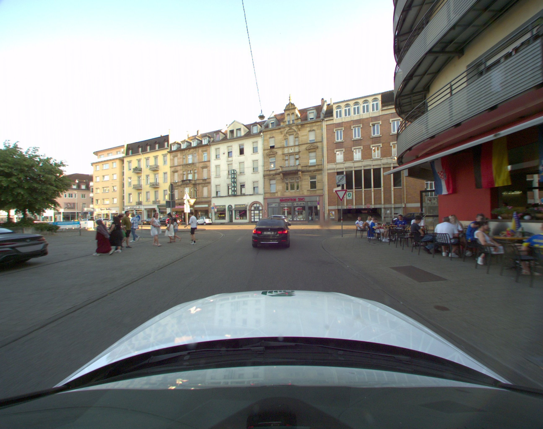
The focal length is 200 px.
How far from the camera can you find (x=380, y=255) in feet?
23.6

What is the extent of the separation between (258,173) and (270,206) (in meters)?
6.49

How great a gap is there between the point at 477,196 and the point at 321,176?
26739 millimetres

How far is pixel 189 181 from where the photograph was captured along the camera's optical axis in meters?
42.1

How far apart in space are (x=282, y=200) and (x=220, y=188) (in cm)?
1333

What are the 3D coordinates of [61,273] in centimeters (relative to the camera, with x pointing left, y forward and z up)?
(627, 597, -175)

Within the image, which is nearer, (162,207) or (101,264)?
(101,264)

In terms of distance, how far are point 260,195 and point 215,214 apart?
10.6m

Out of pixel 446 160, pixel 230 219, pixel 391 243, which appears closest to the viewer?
pixel 446 160

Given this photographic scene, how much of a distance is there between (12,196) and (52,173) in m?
2.75

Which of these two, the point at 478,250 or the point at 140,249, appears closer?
the point at 478,250

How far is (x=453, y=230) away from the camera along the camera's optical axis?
6.26m

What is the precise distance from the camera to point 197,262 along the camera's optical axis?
23.4ft

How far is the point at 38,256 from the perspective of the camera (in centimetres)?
661

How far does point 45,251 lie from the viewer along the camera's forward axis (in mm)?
6897

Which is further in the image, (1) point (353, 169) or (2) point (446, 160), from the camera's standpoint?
(1) point (353, 169)

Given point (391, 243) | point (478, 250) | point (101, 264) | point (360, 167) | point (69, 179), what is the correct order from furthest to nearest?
1. point (360, 167)
2. point (69, 179)
3. point (391, 243)
4. point (101, 264)
5. point (478, 250)

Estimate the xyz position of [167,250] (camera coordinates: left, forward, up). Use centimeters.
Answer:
(509, 959, -175)

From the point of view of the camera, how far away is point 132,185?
165 feet

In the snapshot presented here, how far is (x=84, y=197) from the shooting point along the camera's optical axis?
6844 cm

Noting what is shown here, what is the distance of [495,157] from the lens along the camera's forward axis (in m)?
9.10

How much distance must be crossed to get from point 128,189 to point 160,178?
440 inches

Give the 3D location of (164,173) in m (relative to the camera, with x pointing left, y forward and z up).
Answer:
(25.15, 46.33, 9.01)
